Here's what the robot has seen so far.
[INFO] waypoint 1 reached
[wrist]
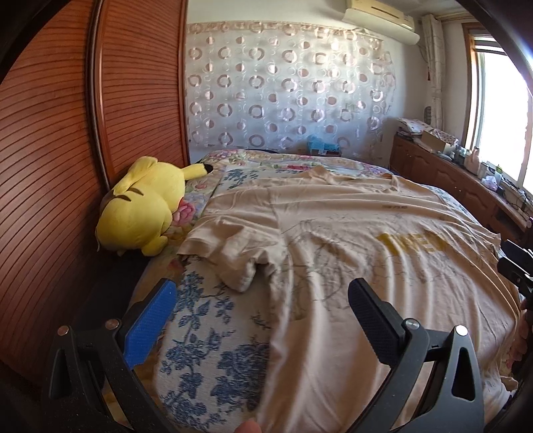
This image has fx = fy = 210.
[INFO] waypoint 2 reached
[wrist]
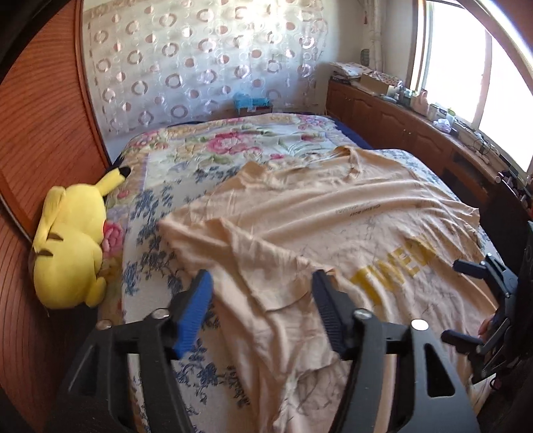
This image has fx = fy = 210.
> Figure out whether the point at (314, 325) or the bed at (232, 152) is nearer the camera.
the point at (314, 325)
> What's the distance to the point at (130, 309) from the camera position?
17.8 cm
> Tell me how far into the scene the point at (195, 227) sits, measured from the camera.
24.3 cm
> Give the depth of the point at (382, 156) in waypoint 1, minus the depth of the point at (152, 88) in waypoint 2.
65.3 cm
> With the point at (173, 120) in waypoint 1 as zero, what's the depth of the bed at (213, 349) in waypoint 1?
-84.2 cm
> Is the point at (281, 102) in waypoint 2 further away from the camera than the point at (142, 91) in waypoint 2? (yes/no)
yes
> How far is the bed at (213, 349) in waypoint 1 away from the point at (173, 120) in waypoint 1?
118.2 cm
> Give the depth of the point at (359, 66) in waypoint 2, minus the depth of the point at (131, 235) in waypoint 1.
103.3 cm
